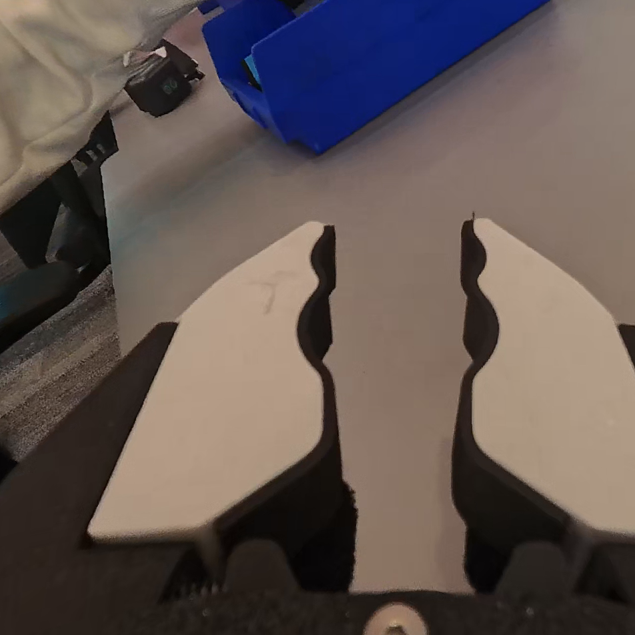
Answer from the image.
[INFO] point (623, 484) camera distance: 0.06m
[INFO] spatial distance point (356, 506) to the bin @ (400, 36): 0.36m
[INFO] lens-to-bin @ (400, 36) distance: 0.41m
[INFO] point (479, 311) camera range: 0.10m
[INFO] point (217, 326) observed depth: 0.10m
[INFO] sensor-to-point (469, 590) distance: 0.17m
